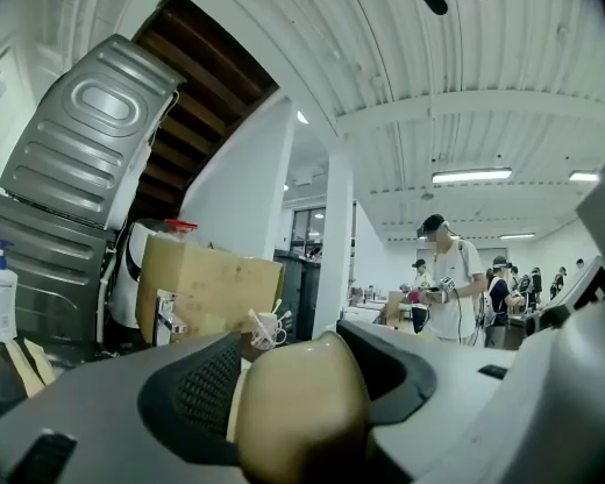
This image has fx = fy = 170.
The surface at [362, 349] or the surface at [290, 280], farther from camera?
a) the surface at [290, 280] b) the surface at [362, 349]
a
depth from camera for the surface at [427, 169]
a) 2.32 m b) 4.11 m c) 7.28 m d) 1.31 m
a
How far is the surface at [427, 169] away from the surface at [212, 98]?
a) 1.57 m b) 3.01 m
b
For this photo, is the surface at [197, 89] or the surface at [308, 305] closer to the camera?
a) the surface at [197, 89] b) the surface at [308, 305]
a
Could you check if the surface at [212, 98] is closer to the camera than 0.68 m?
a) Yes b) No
b
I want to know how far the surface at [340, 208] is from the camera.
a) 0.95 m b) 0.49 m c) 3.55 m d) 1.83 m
d
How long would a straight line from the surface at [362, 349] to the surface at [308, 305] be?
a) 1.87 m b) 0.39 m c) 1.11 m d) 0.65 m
a
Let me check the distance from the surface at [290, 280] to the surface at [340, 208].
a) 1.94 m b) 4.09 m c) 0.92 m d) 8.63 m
c
